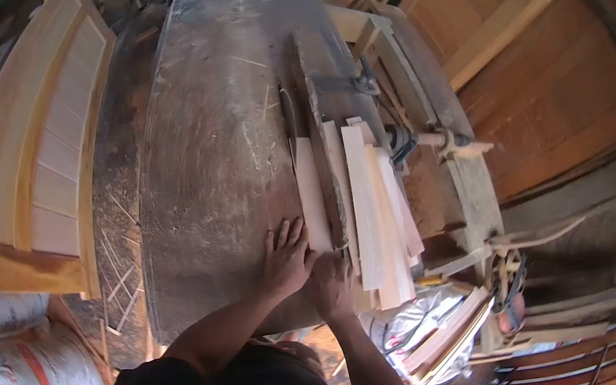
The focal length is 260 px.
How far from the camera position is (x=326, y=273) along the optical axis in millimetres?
533

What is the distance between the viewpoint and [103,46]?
1.44 metres

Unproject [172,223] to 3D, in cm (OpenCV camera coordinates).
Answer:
(-29.8, 6.8, 51.1)

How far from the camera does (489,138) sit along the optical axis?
1659 mm

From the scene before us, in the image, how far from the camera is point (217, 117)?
0.63 m

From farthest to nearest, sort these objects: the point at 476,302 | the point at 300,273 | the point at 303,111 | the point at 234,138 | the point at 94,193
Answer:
the point at 94,193 > the point at 476,302 > the point at 303,111 > the point at 234,138 > the point at 300,273

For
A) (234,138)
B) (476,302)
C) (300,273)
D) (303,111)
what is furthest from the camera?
(476,302)

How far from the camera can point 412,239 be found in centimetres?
62.0

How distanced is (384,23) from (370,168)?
3.377ft

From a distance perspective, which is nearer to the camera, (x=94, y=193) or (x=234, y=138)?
(x=234, y=138)

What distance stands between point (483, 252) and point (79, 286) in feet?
6.24

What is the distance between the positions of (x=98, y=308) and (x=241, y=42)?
60.59 inches

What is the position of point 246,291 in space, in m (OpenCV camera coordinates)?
(-0.130, 0.213, 0.511)

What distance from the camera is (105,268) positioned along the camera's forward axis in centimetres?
109.0

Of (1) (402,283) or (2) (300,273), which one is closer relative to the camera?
(2) (300,273)

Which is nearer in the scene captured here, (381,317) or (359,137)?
(359,137)

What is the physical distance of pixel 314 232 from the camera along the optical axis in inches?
22.98

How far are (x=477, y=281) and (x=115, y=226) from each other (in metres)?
1.89

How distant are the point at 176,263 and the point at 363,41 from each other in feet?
4.62

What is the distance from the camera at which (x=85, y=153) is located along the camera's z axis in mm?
1193

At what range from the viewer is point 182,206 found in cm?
53.1

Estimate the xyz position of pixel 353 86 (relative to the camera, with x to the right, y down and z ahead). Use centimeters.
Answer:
(15.1, -34.4, 78.2)

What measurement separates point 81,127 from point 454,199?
2.12m
